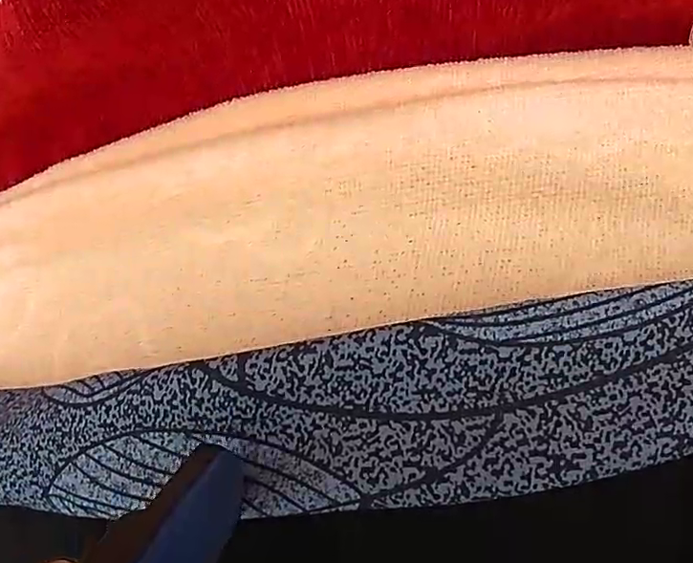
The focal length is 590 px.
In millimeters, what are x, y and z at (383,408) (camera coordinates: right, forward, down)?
(8, 127, 28)

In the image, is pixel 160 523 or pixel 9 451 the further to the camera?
pixel 9 451

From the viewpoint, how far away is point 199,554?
0.349ft

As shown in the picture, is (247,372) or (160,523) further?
(247,372)

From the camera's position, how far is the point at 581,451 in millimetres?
116

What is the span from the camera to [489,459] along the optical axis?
12.1cm

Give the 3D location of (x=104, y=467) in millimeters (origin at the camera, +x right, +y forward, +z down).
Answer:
(-68, 146, 49)

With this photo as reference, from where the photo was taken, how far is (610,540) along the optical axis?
0.362ft

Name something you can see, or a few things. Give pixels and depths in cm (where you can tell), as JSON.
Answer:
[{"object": "speckled blue leaf-patterned waistband", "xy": [478, 401], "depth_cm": 12.2}, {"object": "peach terry towel", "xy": [478, 210]}]

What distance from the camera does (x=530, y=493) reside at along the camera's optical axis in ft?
0.388

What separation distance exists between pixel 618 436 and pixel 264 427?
0.080 metres

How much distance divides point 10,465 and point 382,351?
125mm

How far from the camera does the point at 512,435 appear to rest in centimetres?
12.0

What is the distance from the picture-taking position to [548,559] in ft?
0.371

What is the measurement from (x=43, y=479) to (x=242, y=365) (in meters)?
0.079

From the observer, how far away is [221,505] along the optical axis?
11.7cm

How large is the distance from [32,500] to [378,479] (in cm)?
11.0
